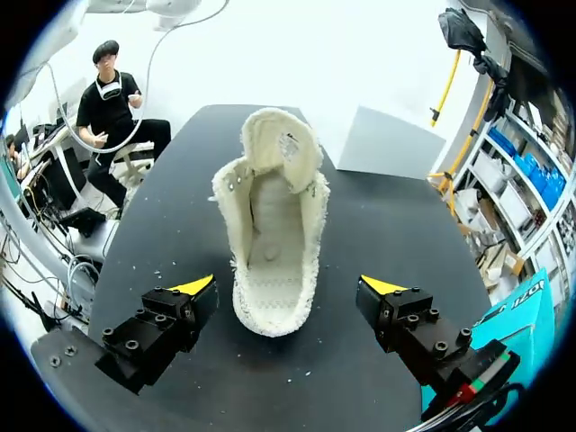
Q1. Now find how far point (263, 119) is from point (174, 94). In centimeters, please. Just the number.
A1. 163.4

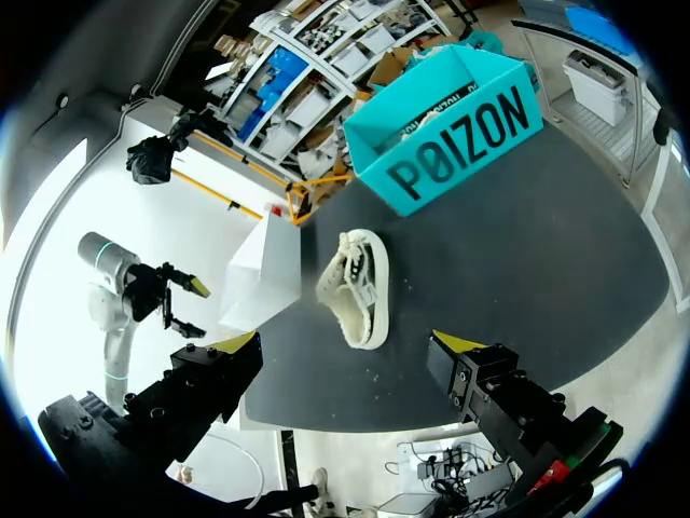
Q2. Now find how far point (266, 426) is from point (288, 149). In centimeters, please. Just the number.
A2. 253.3

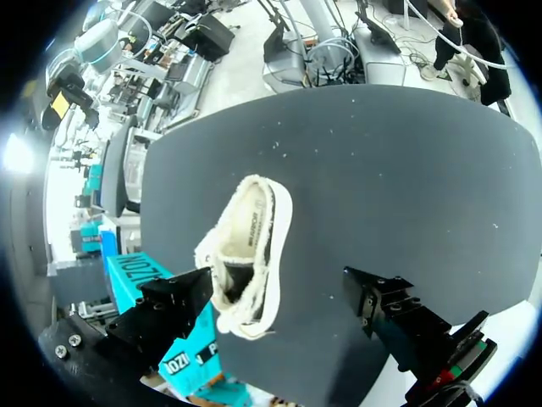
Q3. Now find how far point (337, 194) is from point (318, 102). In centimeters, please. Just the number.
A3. 14.9

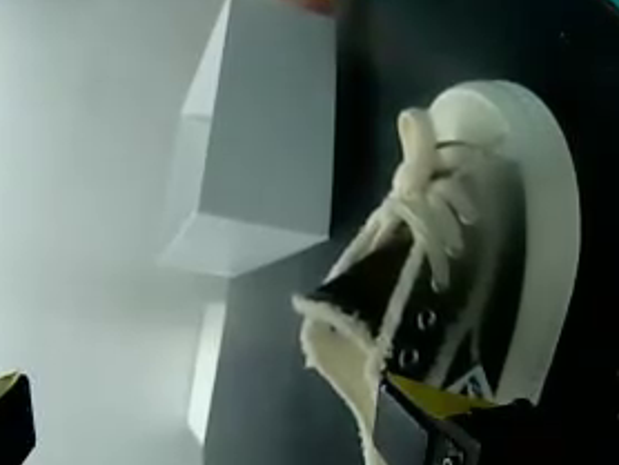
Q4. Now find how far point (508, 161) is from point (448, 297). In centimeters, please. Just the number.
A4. 7.0

